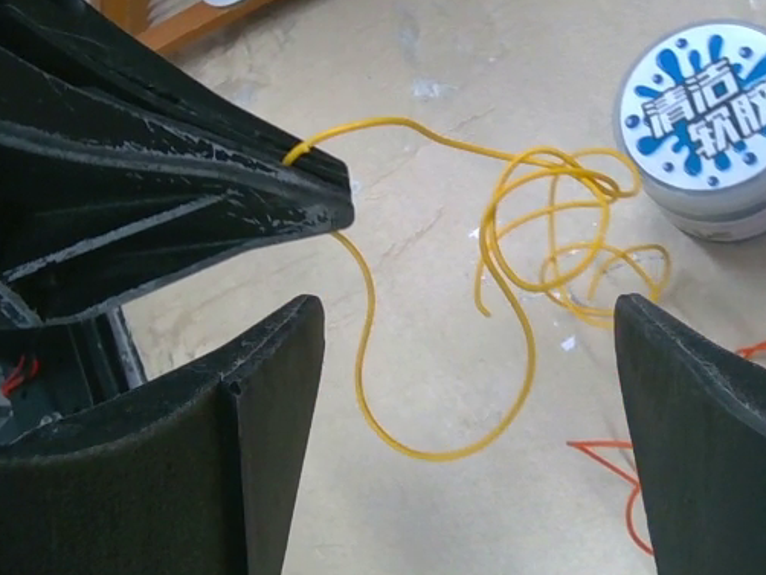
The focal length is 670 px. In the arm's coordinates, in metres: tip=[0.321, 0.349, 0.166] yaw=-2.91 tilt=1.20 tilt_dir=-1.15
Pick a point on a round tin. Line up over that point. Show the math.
Round tin: pixel (716, 96)
Going straight down, the gripper lands at: (627, 358)
Error right in the image ≈ 0.052 m
Error up in the image ≈ 0.077 m
Image right, in the arm's axes = (cos(yaw), sin(yaw)) = (cos(-2.91), sin(-2.91)) = (-0.973, -0.230)
Image up, in the arm's axes = (-sin(yaw), cos(yaw)) = (0.230, -0.973)
Move = error right * image right + error up * image up = 0.052 * (-0.973, -0.230) + 0.077 * (0.230, -0.973) = (-0.033, -0.087) m
Goal = tip + move = (0.321, 0.349) + (-0.033, -0.087) = (0.288, 0.262) m
Length of the move = sqrt((-0.033)^2 + (-0.087)^2) = 0.093 m
Lined up before moving (within 0.02 m)? 0.093 >= 0.02, so no
